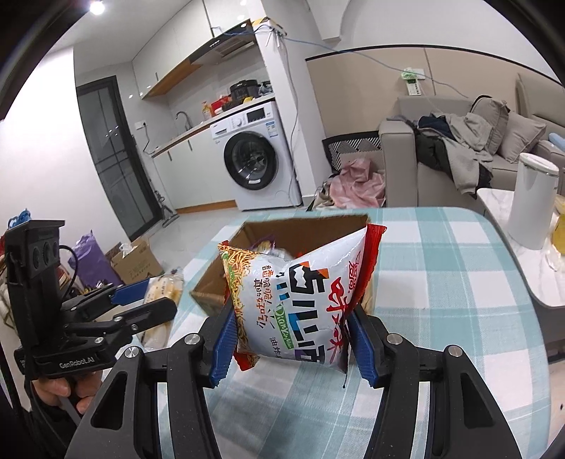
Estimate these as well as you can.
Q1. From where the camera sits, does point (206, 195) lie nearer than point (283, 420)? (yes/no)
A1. no

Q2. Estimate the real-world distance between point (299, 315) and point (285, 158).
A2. Roughly 202 cm in a straight line.

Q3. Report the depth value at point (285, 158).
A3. Estimated at 193 cm.

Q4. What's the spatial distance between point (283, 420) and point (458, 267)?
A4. Somewhere around 37 cm.

